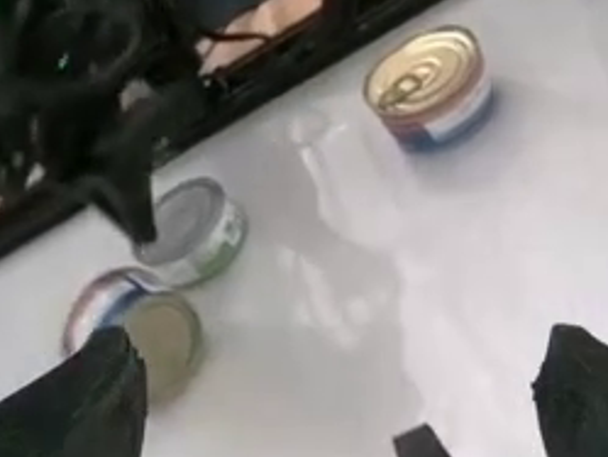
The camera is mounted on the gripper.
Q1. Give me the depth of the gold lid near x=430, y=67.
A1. 21.7in.

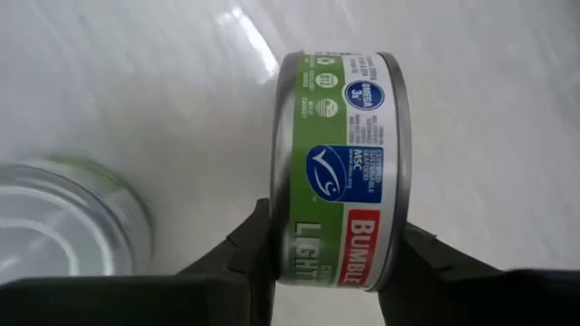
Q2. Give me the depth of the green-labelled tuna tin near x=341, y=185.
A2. 2.7in.

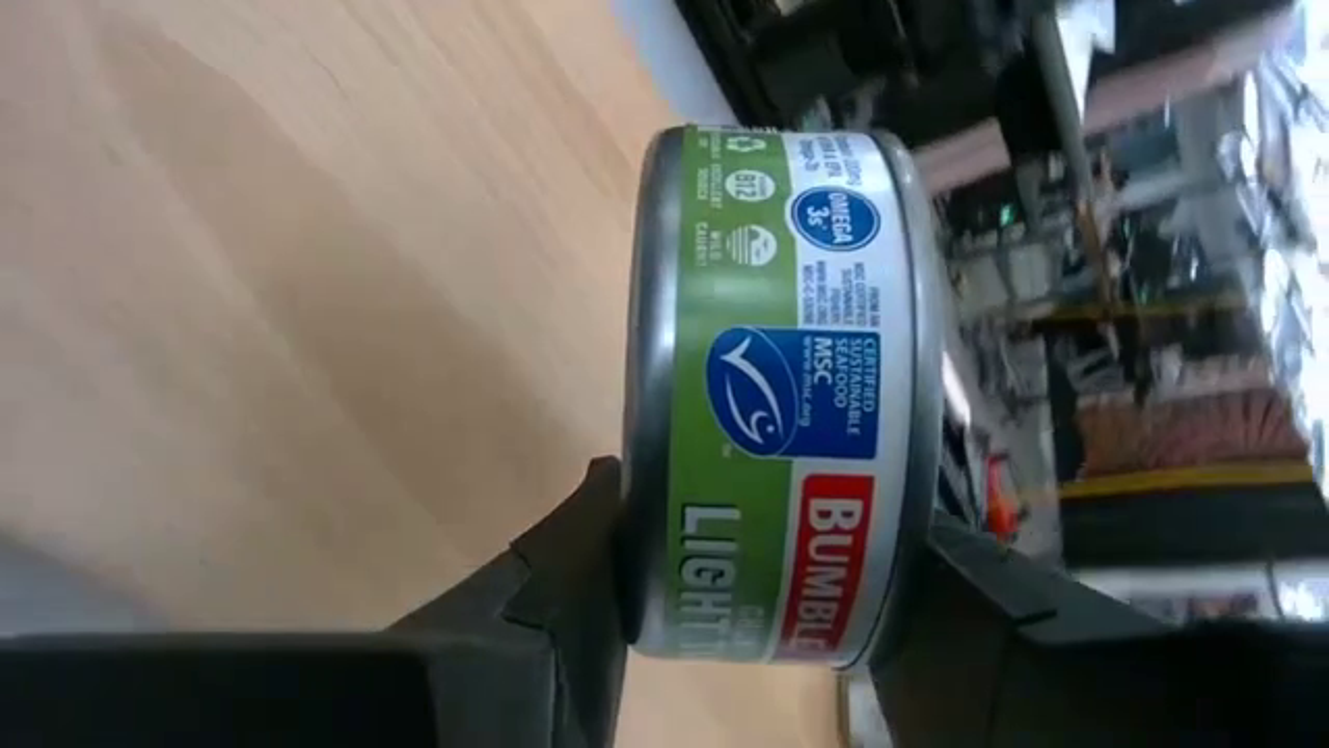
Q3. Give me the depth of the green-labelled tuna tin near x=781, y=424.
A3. 2.8in.

